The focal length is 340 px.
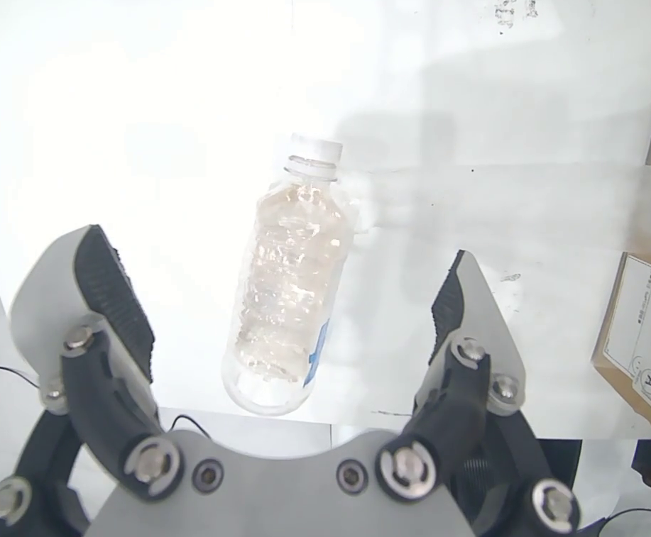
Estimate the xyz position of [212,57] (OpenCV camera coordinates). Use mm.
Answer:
(-71, -136, 198)

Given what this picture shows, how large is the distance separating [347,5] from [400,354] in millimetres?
247

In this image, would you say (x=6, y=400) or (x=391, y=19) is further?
(x=6, y=400)

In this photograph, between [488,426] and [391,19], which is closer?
[488,426]

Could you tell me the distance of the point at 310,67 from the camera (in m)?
0.200

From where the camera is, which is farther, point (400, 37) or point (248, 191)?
point (248, 191)

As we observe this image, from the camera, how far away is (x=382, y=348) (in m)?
0.282

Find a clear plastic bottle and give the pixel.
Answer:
(287, 277)

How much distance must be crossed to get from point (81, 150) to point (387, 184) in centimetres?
22.5

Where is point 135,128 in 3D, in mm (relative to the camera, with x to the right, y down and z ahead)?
(-134, -99, 217)

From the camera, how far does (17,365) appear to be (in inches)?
42.80

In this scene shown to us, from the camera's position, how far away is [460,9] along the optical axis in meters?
0.186

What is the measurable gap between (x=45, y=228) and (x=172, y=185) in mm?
125

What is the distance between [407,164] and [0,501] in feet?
0.762

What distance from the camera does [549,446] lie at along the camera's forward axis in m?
0.699

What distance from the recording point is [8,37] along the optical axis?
190mm

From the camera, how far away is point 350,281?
0.259m

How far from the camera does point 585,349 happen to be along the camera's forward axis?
0.904 feet
